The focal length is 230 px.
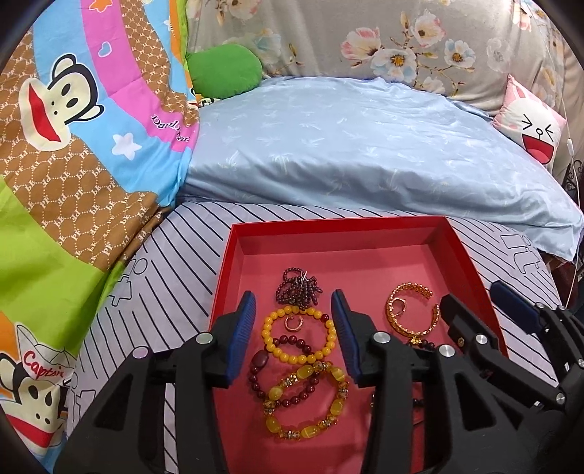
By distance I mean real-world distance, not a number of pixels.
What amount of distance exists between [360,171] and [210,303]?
0.903ft

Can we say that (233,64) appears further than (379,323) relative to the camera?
Yes

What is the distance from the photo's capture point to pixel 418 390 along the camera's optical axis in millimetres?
135

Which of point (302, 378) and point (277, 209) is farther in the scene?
point (277, 209)

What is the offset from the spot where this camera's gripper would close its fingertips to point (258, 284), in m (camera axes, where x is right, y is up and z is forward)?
(-0.035, -0.014, 0.098)

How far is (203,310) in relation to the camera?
210 millimetres

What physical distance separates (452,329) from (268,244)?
19.3cm

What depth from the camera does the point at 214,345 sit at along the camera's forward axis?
0.072m

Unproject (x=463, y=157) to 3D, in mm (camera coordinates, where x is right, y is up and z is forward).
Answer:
(366, 170, 356)

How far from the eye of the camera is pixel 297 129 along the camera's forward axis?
41.9 centimetres

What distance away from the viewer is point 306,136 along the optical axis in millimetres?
395

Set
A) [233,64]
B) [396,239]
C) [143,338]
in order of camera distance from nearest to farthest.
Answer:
[143,338], [396,239], [233,64]

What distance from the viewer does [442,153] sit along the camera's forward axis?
1.171 feet

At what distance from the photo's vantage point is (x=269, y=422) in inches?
5.12

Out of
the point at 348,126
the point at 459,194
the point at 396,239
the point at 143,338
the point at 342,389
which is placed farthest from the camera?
the point at 348,126

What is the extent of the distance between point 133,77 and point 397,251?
62.4 cm

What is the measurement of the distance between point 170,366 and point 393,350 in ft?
0.263

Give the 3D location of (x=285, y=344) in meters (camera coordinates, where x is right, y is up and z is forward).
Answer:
(-0.006, -0.095, 0.184)

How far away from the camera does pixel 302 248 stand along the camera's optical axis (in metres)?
0.246

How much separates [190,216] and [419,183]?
359mm

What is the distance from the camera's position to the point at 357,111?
1.675 feet

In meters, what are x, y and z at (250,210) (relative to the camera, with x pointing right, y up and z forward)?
(-0.058, 0.038, 0.312)

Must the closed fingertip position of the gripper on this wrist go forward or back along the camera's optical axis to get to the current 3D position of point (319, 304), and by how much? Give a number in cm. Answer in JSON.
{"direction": "forward", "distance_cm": 7.9}

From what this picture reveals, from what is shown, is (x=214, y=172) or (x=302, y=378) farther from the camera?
(x=214, y=172)

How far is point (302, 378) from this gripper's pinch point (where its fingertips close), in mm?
84

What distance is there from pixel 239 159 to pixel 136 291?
254mm

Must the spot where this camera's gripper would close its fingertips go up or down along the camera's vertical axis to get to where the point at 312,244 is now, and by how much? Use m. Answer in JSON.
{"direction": "up", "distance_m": 0.027}
